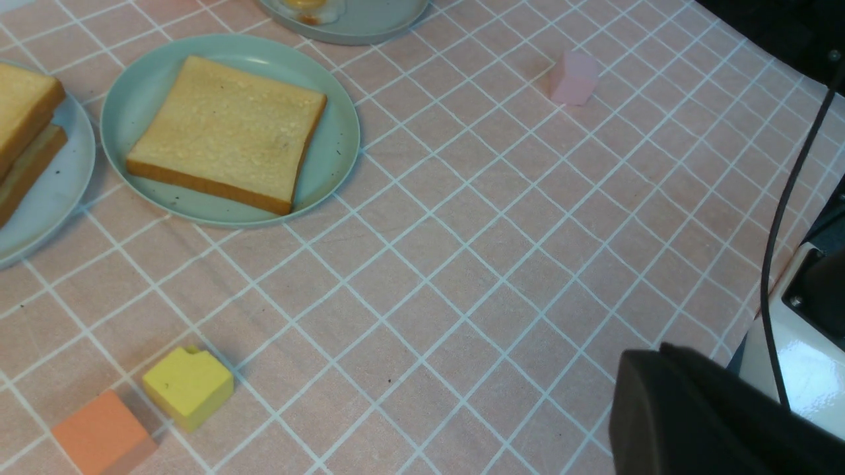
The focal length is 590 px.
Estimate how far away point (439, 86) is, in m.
0.64
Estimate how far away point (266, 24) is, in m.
0.61
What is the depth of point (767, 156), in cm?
70.4
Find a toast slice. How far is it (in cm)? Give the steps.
Location: (224, 142)
Edges: (157, 113), (304, 156)
Size in pixels = √((304 − 157)² + (156 − 113)²) = 153 px
Real size ≈ 11.3 cm
Distance = focal length × real size ÷ size in pixels = 590 × 11.3 ÷ 153 = 43.6 cm
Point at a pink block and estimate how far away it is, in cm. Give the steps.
Location: (573, 76)
Edges: (570, 104), (575, 52)
Size in pixels = √((575 − 570)² + (104 − 52)²) = 52 px
Real size ≈ 5.4 cm
Distance = focal length × real size ÷ size in pixels = 590 × 5.4 ÷ 52 = 61.3 cm
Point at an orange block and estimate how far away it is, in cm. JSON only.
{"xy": [107, 443], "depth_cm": 32.4}
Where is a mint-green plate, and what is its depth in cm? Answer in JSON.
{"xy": [259, 57], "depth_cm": 55.6}
